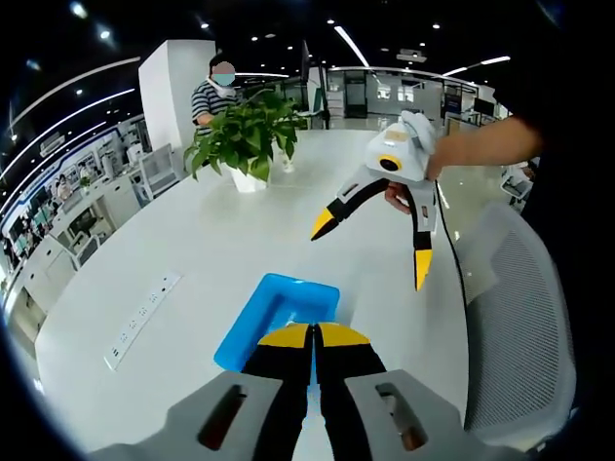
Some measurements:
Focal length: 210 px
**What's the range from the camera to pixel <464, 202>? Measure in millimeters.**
The depth is 2031 mm.

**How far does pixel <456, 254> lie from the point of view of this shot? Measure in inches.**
That's 14.8 in.

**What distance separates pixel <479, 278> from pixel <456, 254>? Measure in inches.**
3.3 in

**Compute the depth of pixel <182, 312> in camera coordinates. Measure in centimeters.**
Roughly 32.0 cm from the viewpoint.

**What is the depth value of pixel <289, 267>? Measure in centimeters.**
It's roughly 40.0 cm from the lens.

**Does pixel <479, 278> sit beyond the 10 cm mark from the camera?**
yes

